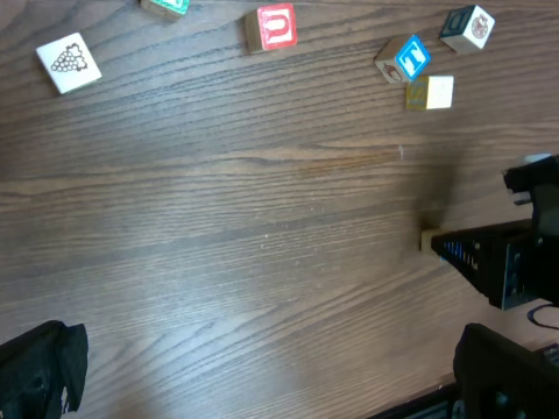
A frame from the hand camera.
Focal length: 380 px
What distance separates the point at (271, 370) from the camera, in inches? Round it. The camera is 17 in from the point at (271, 370).
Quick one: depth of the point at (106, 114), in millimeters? Close to 284 mm.
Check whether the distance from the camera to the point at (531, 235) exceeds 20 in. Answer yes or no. No.
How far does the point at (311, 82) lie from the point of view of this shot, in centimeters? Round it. About 35 cm from the camera.
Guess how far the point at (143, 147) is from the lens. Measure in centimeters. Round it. I'd estimate 30 cm.
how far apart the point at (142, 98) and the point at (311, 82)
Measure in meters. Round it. Best guess: 0.15 m.
